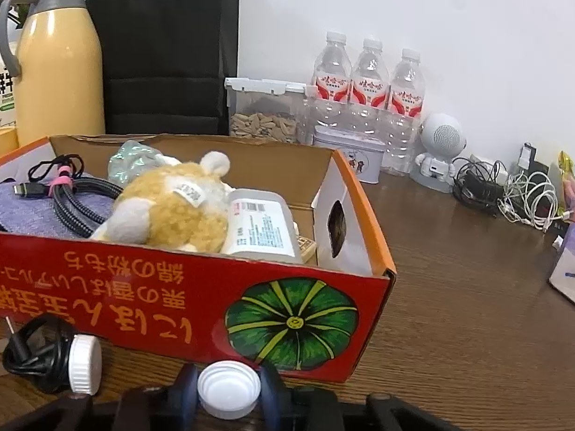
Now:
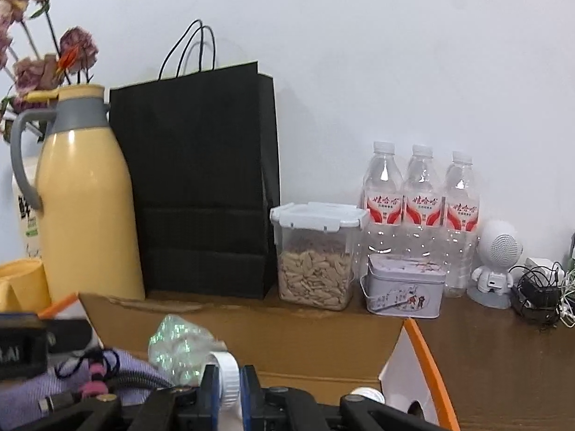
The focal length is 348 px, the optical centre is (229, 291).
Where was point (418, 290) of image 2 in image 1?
[358, 155]
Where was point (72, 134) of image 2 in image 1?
[52, 13]
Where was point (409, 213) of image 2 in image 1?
[355, 94]
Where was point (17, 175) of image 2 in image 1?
[0, 48]
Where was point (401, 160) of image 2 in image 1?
[352, 51]
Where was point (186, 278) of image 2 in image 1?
hidden
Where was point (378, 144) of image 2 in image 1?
[331, 34]
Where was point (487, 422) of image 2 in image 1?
[414, 253]
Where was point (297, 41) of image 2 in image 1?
out of view
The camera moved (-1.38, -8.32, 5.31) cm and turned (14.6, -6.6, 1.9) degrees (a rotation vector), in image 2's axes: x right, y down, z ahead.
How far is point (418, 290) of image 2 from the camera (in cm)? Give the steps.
Same point in image 1: (358, 155)
Lens distortion: too large to triangulate
Estimated depth ≈ 40.1 cm
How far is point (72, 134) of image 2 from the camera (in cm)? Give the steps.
Same point in image 1: (52, 13)
Lens distortion: too large to triangulate
Estimated depth ≈ 36.4 cm
